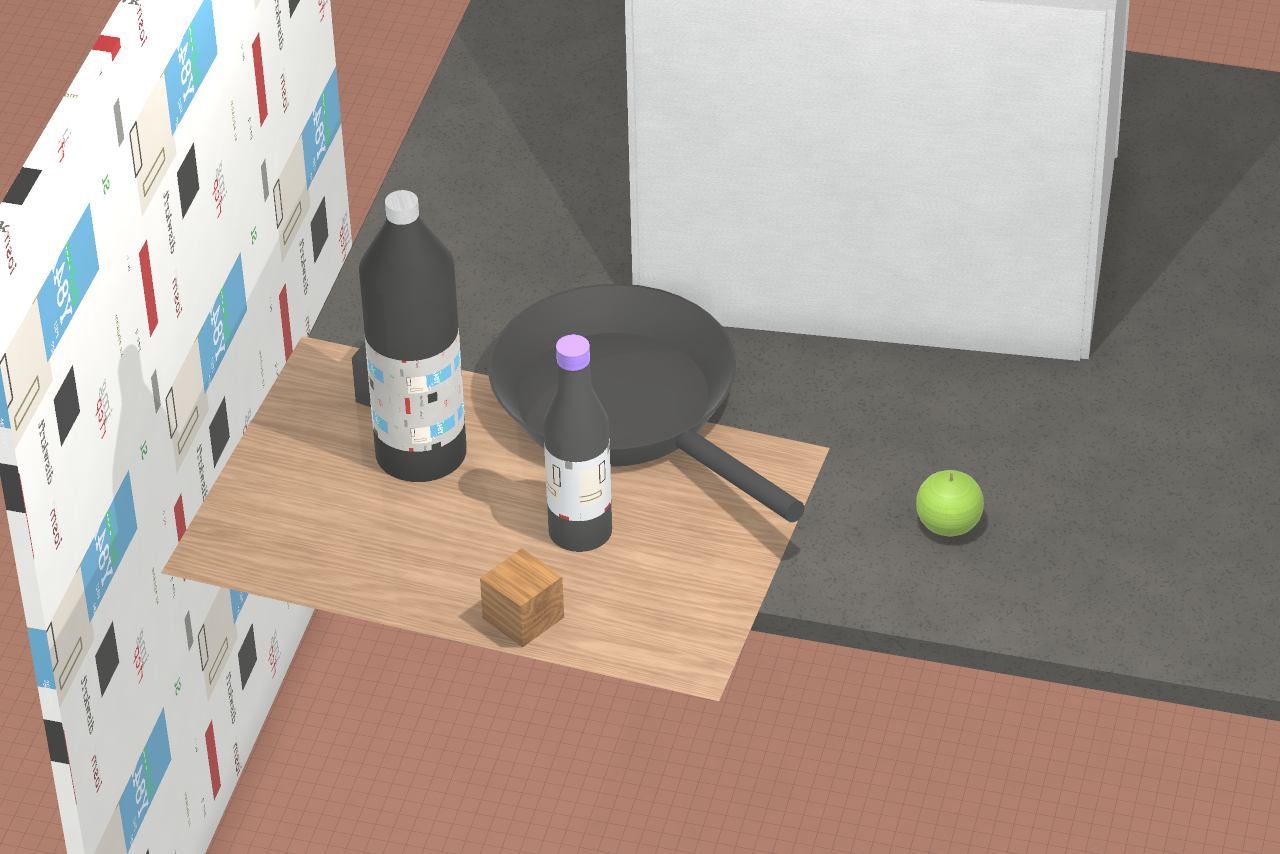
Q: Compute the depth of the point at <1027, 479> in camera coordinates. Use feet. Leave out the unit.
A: 12.4
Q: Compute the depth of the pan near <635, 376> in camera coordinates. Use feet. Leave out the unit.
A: 12.7
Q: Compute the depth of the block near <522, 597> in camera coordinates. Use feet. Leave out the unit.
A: 11.8
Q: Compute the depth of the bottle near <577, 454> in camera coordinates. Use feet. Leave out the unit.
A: 11.9
